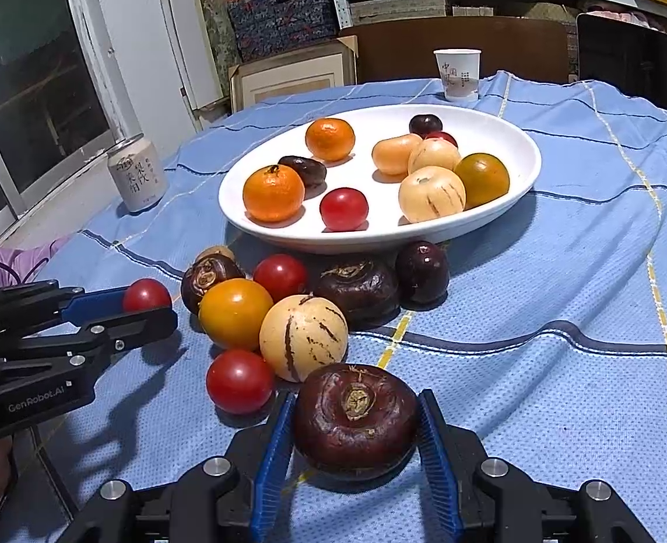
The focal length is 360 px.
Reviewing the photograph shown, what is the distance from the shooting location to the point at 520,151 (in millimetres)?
249

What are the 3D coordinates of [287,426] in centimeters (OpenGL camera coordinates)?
(-1.4, -4.6, -10.0)

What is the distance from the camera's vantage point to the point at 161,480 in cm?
13.0

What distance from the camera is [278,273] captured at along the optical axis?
0.630 feet

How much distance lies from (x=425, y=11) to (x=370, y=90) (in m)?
0.874

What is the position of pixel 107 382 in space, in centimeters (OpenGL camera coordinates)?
(-14.5, -6.6, -18.7)

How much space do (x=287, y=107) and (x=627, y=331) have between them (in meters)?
0.684

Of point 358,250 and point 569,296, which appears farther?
point 358,250

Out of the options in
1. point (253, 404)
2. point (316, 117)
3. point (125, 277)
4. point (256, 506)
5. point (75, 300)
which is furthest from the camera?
point (316, 117)

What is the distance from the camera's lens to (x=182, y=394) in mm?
169

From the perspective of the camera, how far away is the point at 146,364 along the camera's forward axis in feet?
0.635

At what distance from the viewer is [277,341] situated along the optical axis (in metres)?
0.150

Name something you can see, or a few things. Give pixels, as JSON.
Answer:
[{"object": "dark water chestnut", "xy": [355, 418]}]

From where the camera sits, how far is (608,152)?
11.48 inches

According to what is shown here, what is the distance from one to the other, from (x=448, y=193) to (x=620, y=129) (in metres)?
0.384

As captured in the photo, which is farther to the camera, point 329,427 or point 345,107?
point 345,107

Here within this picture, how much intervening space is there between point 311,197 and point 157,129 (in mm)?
1420

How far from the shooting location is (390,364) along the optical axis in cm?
15.9
